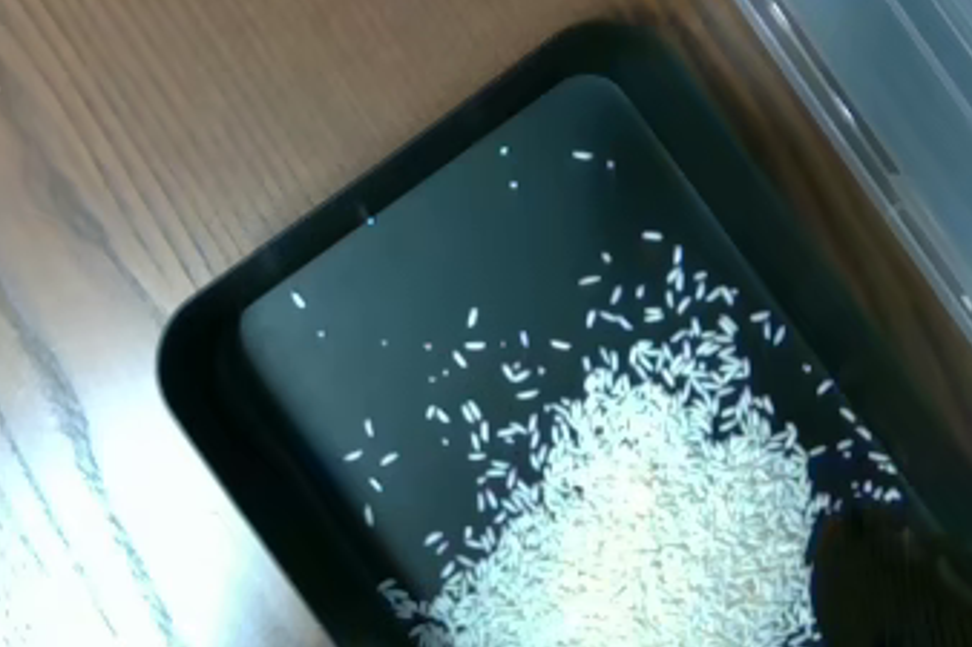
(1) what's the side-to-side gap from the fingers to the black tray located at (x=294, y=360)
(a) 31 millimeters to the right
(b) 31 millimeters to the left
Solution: b
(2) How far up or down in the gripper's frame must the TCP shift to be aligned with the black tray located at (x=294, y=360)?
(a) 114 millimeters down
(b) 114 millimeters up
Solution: a
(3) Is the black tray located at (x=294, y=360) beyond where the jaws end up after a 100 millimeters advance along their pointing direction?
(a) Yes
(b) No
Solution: a
